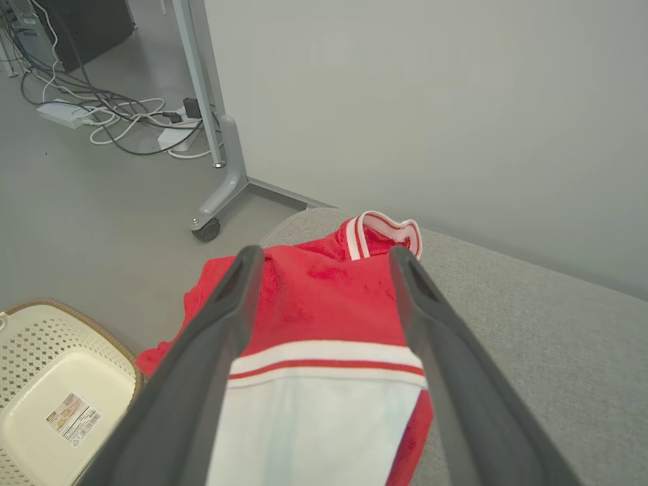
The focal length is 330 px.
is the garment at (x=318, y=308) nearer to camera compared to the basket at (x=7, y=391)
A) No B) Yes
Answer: B
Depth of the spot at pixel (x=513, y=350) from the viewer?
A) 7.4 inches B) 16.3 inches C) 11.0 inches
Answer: C
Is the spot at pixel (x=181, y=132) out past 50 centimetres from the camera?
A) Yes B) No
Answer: A
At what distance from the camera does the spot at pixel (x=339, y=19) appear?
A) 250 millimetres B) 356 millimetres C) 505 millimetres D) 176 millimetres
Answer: C
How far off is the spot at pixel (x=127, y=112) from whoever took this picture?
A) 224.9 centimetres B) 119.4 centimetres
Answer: B
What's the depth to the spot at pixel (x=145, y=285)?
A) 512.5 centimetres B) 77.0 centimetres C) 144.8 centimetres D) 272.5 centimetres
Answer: B
